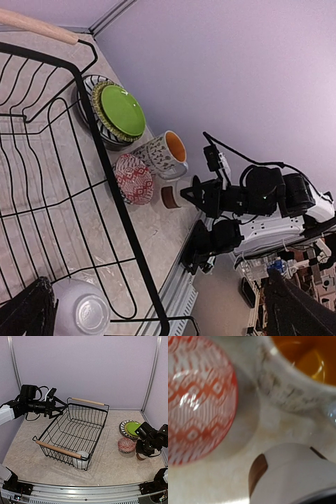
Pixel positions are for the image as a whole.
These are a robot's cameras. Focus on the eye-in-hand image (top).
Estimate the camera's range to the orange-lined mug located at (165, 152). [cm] 56.8 centimetres
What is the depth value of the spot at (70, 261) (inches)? 15.0 inches
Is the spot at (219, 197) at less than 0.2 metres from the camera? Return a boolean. false
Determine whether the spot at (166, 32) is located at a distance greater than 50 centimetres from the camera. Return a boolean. true
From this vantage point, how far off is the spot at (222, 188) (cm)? 49.7 centimetres
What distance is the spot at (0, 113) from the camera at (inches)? 14.2 inches
